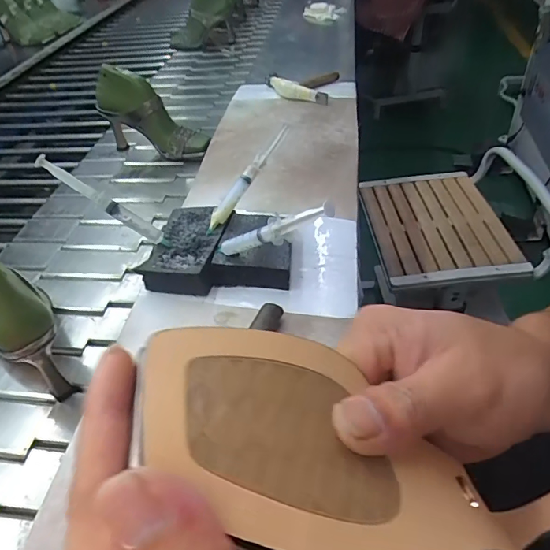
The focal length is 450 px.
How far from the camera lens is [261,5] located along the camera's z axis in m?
1.858

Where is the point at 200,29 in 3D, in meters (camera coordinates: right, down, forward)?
(-0.233, -0.767, 1.398)

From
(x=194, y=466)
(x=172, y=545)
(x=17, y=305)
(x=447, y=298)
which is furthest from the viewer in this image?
(x=447, y=298)

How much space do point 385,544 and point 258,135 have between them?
27.78 inches

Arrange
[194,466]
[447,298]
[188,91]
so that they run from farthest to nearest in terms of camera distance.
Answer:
1. [188,91]
2. [447,298]
3. [194,466]

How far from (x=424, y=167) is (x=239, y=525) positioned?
2.069 m

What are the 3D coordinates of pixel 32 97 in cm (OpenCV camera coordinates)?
(-67.6, -49.6, 124.8)

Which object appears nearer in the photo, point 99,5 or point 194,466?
point 194,466

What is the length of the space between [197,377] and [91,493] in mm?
47

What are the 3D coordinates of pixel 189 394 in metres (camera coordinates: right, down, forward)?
(-0.029, 0.040, 0.152)

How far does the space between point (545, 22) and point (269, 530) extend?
1.803 m

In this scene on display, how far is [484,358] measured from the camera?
18.9cm

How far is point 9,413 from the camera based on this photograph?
48.5cm

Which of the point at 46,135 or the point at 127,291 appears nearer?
the point at 127,291

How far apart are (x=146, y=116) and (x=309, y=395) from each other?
2.608ft

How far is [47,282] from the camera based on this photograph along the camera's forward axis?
0.637 m

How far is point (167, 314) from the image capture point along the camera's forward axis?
0.483 metres

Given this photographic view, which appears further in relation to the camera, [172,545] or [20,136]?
[20,136]

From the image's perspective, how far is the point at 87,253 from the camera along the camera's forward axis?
2.231ft

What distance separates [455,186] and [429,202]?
0.318ft

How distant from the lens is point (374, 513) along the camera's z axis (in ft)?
0.504

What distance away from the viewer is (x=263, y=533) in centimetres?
13.3

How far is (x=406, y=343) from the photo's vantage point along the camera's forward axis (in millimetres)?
199
